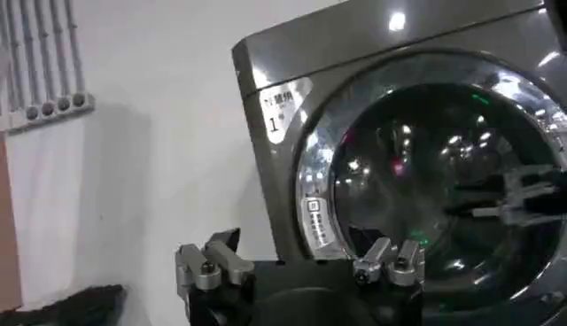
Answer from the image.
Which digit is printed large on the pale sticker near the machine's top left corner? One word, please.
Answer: One
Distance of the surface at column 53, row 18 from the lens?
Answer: 1.70 m
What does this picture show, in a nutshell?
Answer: It shows a close view of a dark grey front-loading washing machine beside a pale surface, with gripper parts at the bottom edge.
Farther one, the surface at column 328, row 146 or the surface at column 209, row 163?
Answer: the surface at column 209, row 163
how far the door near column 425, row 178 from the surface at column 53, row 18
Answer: 2.17 m
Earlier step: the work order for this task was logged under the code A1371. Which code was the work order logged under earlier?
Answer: The work order was logged under the code A1371.
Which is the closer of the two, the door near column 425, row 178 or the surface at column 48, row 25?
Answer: the door near column 425, row 178
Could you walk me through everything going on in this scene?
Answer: A dark grey front-loading washing machine appears tilted on the right, with lights and a gripper reflected in its round glass door. A pale surface fills much of the left side, with a rack-like piece with parallel bars at the top left and something black and soft-looking at the bottom left. Metal and black gripper parts reach in from the bottom edge.
